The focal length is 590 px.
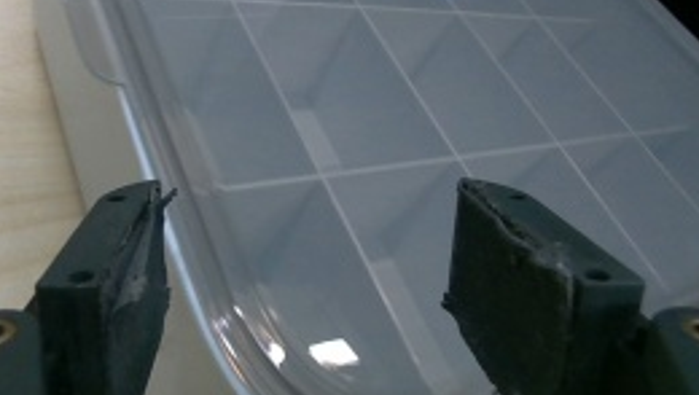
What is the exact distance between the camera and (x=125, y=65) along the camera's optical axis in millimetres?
132

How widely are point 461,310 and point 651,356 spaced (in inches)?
1.43

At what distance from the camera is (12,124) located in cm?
19.9

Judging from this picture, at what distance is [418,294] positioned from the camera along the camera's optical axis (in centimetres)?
15.2

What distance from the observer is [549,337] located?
3.20 inches

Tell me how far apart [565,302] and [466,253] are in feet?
0.081

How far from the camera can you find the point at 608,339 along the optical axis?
0.078 m

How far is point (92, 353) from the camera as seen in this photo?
0.219ft

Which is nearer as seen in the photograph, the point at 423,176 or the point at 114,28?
the point at 114,28

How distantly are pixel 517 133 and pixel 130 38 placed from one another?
145 millimetres

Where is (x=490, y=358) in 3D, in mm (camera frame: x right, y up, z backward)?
(22, -25, -96)

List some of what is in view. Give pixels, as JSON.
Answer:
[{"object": "box", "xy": [393, 87]}]

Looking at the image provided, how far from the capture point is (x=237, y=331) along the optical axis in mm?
96

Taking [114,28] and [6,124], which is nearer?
[114,28]

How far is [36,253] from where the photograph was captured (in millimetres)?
180

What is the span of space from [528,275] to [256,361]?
0.148 feet

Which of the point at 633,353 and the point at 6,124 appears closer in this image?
the point at 633,353

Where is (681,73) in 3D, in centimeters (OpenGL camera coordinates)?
(16.5, 6.3, -31.8)
